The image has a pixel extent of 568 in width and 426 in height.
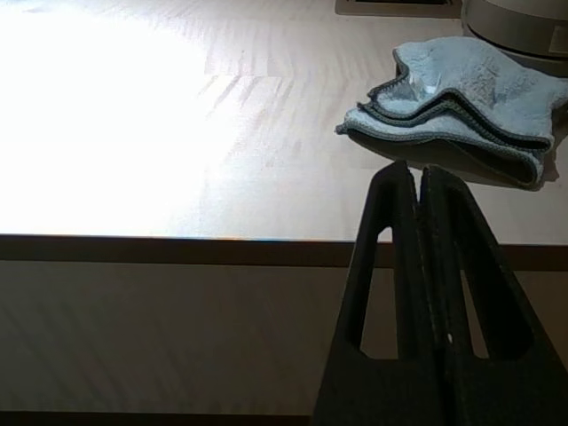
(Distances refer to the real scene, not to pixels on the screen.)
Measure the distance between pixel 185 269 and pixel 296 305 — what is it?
0.067 m

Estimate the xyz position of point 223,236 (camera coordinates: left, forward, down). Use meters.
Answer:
(0.032, 0.321, 0.013)

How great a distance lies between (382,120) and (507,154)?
87mm

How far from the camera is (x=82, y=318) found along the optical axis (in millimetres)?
365

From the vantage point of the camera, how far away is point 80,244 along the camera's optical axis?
0.330 metres

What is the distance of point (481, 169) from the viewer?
355 mm

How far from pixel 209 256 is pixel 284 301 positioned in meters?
0.051

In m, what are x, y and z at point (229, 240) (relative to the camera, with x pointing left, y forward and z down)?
(0.029, 0.319, 0.015)

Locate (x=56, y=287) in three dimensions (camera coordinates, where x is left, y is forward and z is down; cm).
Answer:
(12.8, 35.0, 4.2)

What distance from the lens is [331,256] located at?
318 millimetres

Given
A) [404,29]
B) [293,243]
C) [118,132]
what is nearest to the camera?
[293,243]

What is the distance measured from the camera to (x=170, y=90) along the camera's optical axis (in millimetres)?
462

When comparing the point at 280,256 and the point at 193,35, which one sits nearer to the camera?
the point at 280,256

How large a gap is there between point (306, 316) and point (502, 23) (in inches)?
11.78

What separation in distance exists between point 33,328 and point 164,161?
12.8cm

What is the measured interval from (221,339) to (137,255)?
0.078 metres

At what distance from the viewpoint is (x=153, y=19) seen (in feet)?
1.905

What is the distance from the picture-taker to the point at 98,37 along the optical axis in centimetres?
55.1

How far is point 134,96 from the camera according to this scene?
45.6 cm

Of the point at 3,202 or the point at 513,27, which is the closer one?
the point at 3,202

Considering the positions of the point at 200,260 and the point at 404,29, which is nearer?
the point at 200,260

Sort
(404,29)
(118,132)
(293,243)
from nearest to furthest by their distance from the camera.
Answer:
(293,243)
(118,132)
(404,29)

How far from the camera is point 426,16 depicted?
0.571m
